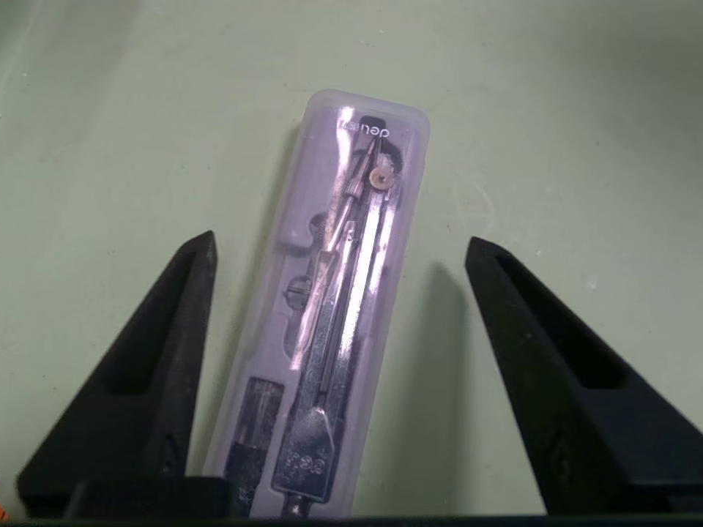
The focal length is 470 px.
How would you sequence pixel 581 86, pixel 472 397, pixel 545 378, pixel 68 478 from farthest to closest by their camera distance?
pixel 581 86
pixel 472 397
pixel 545 378
pixel 68 478

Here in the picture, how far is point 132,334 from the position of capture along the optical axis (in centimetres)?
8.2

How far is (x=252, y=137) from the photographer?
0.468ft

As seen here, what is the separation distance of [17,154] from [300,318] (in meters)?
0.101

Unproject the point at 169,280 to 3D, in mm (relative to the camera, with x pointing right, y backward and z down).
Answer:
(-38, -96, 4)

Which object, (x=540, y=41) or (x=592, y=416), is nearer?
(x=592, y=416)

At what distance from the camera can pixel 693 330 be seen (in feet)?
0.463

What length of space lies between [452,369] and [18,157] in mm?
143

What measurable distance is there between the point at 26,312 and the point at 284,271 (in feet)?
0.244

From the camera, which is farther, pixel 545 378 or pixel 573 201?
pixel 573 201

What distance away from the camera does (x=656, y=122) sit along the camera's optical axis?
0.513ft

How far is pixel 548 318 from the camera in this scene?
0.319 ft

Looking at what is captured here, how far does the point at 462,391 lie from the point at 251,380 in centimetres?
5.7

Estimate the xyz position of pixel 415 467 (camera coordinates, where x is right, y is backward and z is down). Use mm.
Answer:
(16, -125, 53)

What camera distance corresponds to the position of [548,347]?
0.291 ft

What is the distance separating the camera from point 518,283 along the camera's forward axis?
10.6 cm

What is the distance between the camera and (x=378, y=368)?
12.9cm

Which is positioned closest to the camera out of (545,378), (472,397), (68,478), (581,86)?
(68,478)

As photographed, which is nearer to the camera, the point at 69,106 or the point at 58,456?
the point at 58,456

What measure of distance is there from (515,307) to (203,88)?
11.2cm

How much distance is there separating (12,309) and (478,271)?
126mm

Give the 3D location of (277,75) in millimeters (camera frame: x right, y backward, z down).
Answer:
(-24, -149, -60)

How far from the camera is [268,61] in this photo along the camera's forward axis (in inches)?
5.89
